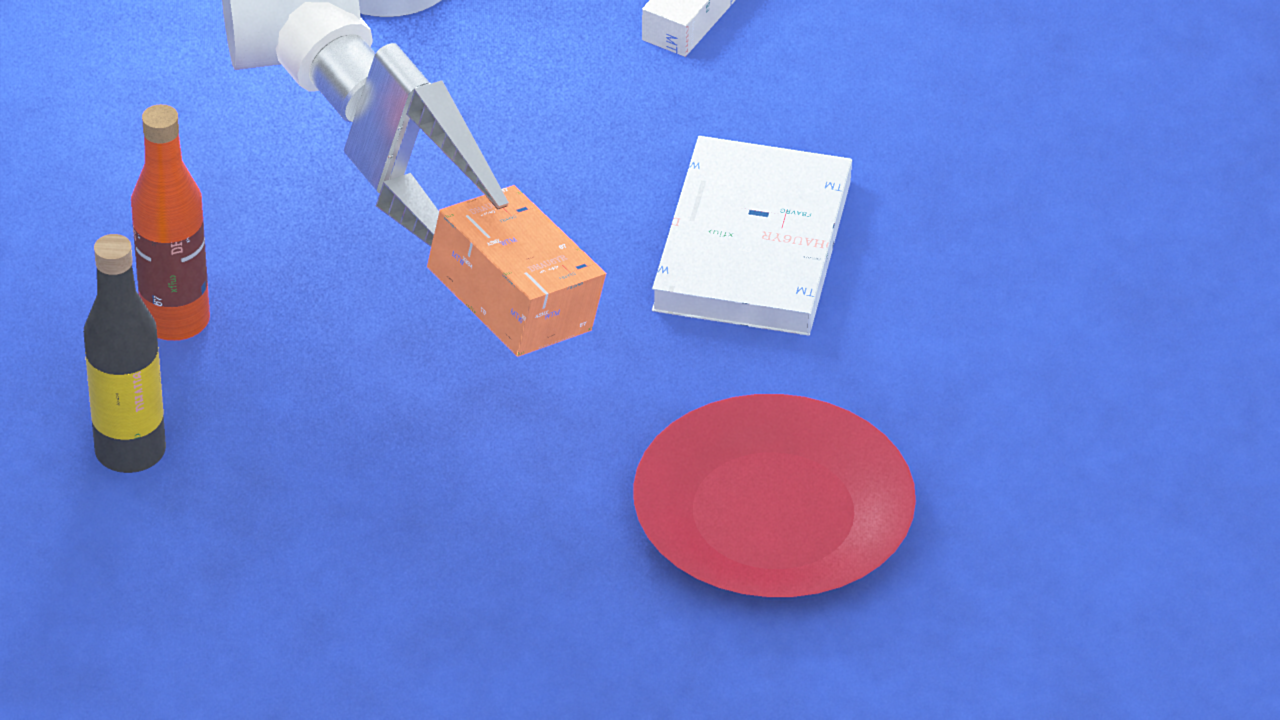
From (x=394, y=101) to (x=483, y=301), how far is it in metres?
0.20

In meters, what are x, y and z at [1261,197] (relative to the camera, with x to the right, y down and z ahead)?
(0.555, -0.145, 4.186)

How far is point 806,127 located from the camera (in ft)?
13.93

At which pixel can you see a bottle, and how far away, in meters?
(169,232), 3.946 meters

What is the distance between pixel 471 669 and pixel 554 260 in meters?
0.35

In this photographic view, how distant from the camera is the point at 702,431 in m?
3.94

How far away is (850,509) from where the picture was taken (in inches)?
153.44

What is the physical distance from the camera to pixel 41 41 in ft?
14.15

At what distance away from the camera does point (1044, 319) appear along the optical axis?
160.22 inches

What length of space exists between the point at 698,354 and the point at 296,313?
35.1 cm

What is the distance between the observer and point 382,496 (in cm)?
390.6

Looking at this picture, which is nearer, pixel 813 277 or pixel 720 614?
pixel 720 614

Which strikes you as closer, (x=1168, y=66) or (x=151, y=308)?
(x=151, y=308)

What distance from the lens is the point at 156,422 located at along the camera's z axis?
3.90 m

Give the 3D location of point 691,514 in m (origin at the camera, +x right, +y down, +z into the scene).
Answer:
(0.043, 0.128, 3.890)

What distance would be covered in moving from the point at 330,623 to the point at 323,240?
1.497 feet

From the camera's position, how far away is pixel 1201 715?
12.290ft
